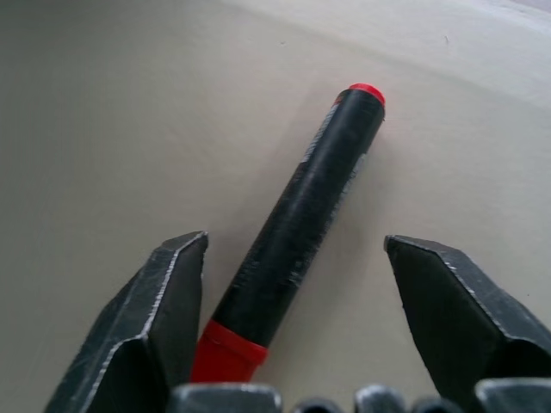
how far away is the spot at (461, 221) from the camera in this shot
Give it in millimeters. 120 millimeters.
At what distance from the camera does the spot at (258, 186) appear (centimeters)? 11.6 centimeters.
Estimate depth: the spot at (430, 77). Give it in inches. 5.5 inches.
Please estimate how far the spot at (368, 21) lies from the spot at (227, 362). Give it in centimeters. 14.3 centimeters.
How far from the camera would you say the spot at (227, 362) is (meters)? 0.089 meters.
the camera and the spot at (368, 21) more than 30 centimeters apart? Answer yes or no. No.
